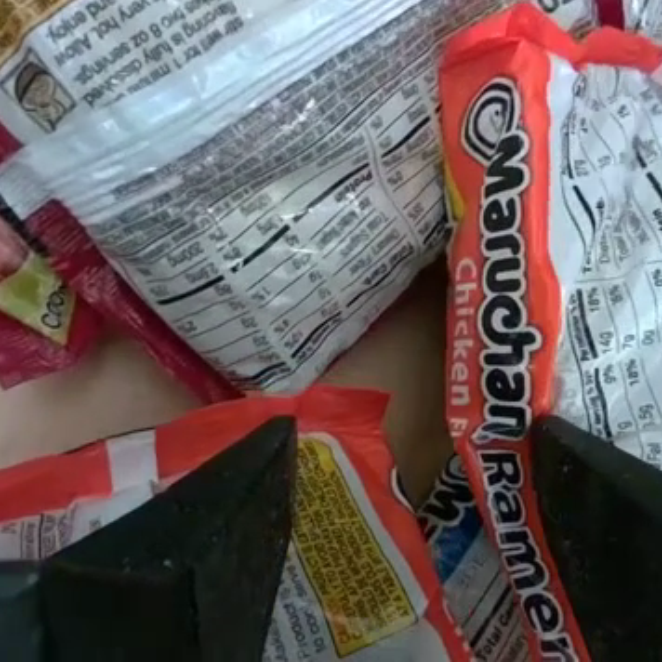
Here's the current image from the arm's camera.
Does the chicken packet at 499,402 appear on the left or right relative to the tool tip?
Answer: right
